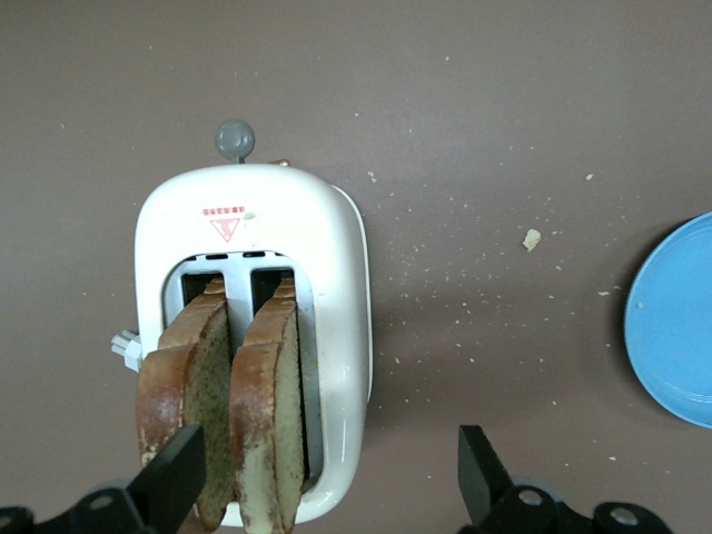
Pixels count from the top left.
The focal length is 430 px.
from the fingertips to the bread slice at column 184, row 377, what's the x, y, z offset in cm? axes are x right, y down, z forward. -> (-6.5, -1.6, 2.1)
